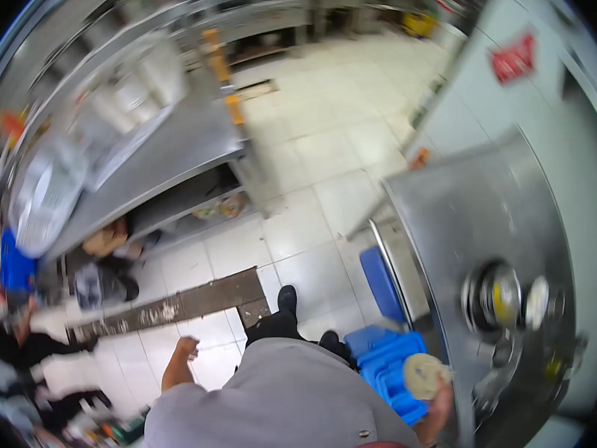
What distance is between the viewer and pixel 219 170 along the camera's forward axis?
36.57 inches

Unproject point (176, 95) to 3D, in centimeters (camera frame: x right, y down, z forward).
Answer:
(-45.9, -49.1, 67.6)

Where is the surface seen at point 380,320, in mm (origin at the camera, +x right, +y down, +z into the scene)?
(502, 584, 1238)

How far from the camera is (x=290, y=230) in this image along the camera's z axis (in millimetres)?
1465

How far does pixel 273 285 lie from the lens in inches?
53.85

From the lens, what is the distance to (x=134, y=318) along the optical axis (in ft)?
4.340

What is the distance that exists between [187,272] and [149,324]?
590 mm

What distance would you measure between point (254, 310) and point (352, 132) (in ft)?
4.745

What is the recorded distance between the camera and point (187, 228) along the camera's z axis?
4.369 feet

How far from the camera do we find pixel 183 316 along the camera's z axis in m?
1.354

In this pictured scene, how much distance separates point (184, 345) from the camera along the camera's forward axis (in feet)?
1.833

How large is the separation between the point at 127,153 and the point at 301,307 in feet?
4.052

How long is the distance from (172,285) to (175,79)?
1306mm

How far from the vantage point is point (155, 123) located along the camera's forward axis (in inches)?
26.46

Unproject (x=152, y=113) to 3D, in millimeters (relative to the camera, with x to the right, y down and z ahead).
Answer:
(-551, -421, 659)

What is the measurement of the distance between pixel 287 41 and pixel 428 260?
222.0cm

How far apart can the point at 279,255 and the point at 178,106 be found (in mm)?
1021

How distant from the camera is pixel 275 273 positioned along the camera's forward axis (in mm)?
1394
